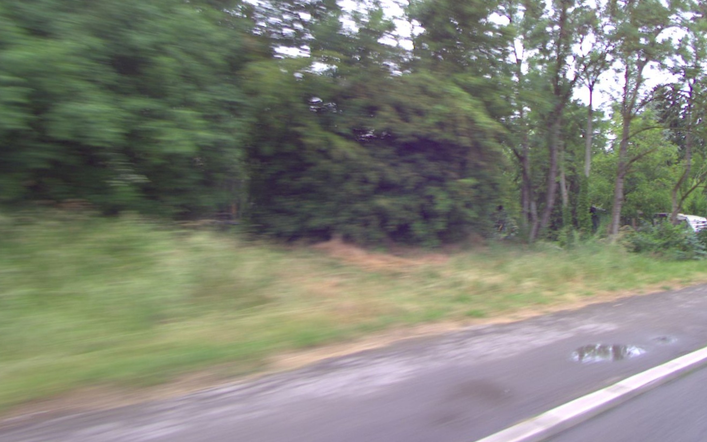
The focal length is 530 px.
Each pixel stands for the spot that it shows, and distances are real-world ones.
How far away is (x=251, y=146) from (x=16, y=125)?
158 inches

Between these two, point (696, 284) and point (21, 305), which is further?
point (696, 284)

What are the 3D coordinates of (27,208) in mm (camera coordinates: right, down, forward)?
(-4542, -172, 7872)

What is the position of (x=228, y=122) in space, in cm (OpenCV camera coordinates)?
(-204, -158, 896)

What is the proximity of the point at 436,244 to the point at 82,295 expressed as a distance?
6.53m

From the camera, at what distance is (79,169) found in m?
8.41

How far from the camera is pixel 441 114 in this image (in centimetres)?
979

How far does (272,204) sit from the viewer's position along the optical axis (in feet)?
36.4

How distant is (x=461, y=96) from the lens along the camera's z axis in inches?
397

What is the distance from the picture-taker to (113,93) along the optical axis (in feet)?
28.7

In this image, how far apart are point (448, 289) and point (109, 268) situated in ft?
14.5

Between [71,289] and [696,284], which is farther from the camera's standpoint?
[696,284]

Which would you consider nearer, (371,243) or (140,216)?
(140,216)

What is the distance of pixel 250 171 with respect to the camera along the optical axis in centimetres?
1089

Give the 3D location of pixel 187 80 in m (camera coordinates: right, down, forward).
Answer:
(-2.86, -2.35, 9.47)

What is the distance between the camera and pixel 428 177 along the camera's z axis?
10582mm

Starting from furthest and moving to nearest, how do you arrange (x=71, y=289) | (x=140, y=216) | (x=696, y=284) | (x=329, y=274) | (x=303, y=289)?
(x=696, y=284) > (x=140, y=216) > (x=329, y=274) > (x=303, y=289) > (x=71, y=289)

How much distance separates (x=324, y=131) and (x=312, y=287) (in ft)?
11.1

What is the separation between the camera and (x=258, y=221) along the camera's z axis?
1047 centimetres

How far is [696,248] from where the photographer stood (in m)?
20.4

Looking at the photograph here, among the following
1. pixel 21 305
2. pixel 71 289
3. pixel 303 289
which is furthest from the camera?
pixel 303 289

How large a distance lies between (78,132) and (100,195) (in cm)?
129

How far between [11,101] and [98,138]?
55.7 inches
